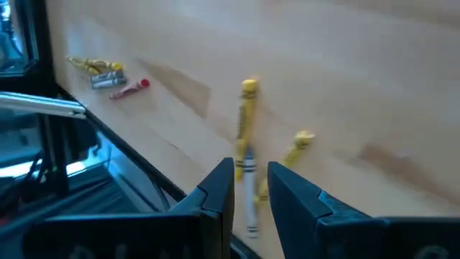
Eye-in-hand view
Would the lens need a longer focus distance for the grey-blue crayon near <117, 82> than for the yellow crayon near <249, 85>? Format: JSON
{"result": "yes"}
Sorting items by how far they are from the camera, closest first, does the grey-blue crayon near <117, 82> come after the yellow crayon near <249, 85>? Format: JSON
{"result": "yes"}
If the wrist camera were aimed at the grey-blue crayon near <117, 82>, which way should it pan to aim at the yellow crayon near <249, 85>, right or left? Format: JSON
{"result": "right"}
